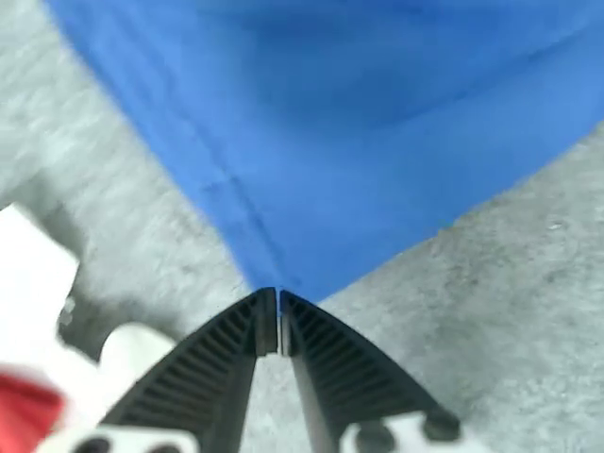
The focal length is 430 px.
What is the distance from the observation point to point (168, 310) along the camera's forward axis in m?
0.22

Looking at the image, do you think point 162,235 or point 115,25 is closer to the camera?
point 115,25

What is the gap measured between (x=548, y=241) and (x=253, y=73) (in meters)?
0.15

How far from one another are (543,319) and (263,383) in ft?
0.48

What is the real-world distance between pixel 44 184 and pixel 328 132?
0.13 meters

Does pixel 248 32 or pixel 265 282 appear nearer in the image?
pixel 248 32

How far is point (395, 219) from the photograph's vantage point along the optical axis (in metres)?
0.20

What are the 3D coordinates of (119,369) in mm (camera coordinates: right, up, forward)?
(-82, -64, 193)

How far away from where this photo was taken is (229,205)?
0.20m

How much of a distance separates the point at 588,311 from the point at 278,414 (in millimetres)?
167

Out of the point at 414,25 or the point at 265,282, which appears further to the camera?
the point at 265,282

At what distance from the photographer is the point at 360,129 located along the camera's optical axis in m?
0.19

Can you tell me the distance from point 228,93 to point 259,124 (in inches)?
0.71

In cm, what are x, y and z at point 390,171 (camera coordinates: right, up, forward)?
(4.1, 2.5, 19.3)

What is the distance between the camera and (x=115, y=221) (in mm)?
203

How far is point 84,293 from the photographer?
215 mm

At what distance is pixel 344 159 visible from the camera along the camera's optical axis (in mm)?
192

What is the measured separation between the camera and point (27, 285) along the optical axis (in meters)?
0.19

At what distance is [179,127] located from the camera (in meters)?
0.19

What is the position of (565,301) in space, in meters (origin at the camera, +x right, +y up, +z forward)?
(0.130, -0.036, 0.210)

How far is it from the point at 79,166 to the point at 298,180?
0.10 meters
